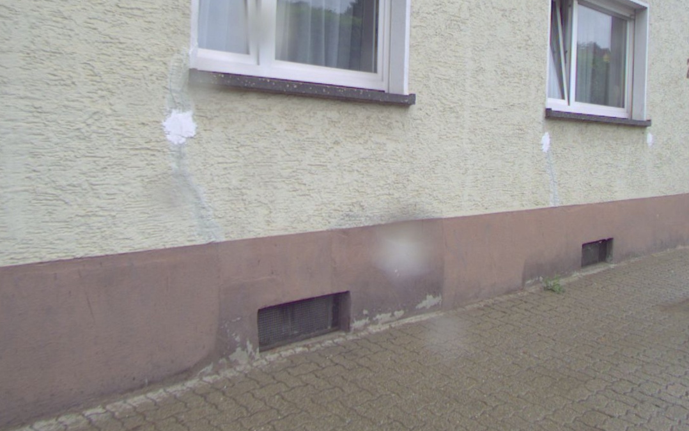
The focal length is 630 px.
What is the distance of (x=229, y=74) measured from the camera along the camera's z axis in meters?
3.77

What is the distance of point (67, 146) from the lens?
2974mm

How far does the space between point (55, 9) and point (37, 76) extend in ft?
1.05

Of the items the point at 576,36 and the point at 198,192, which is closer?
the point at 198,192

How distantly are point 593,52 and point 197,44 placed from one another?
5.94m

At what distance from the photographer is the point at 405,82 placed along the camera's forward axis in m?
4.71

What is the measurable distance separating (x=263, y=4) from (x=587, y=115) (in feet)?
13.0

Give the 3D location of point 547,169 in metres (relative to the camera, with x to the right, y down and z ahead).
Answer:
(1.96, -0.44, 6.18)

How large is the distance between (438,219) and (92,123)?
2847mm

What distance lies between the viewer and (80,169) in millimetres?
3036

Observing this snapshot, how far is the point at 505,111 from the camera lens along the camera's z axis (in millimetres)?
5601

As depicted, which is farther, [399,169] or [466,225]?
[466,225]

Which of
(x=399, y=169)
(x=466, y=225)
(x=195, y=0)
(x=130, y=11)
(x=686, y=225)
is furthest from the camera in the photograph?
(x=686, y=225)

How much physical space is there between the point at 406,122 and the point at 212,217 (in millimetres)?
1783

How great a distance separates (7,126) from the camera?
9.16ft

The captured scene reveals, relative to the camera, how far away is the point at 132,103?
3193 mm

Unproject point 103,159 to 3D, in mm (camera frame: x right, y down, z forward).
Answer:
(-1206, -268, 3133)

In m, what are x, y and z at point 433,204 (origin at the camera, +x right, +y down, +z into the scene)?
(0.69, -0.09, 4.98)

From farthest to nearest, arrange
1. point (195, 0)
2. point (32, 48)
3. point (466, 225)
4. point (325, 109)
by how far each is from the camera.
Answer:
point (466, 225) → point (325, 109) → point (195, 0) → point (32, 48)

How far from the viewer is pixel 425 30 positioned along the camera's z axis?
4.75m

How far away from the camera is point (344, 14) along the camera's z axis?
15.8ft

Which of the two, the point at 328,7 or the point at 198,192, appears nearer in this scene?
the point at 198,192

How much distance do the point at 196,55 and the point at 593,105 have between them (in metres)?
5.27
